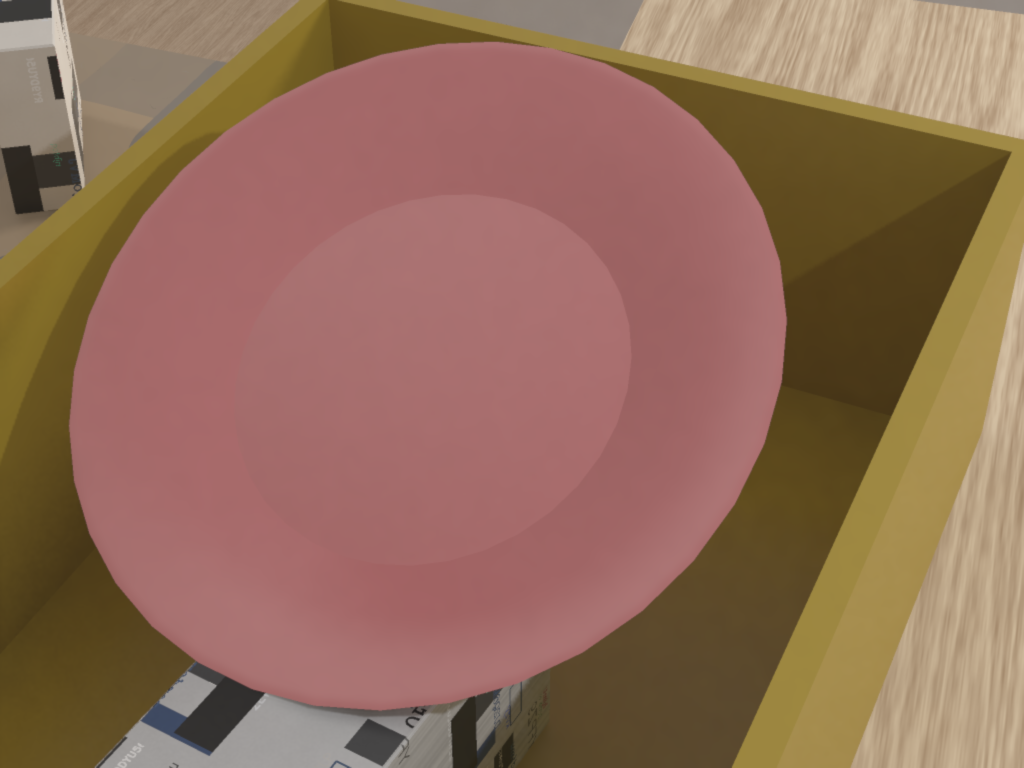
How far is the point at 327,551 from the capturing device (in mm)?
478

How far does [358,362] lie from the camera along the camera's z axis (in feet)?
1.65

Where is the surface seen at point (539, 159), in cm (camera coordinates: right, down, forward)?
(0.8, -6.5, 51.2)

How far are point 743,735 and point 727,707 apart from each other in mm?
11

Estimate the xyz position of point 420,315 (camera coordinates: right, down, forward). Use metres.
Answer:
(-0.026, -0.019, 0.504)

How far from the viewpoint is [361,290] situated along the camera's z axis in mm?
513

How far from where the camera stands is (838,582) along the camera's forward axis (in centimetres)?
41.2

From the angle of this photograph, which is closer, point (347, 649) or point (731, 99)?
point (347, 649)

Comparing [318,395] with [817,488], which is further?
[817,488]

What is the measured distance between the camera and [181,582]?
18.58 inches

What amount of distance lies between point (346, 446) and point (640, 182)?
11.0 cm

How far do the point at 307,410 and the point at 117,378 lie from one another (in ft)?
0.18

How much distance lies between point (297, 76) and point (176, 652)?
0.681 feet

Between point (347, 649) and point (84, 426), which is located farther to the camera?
point (84, 426)

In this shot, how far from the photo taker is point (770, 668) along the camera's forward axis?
0.55 m

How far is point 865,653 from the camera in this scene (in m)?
0.47

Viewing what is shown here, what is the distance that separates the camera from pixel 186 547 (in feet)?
1.57

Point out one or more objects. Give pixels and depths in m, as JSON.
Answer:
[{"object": "plate", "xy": [427, 375], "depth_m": 0.495}]
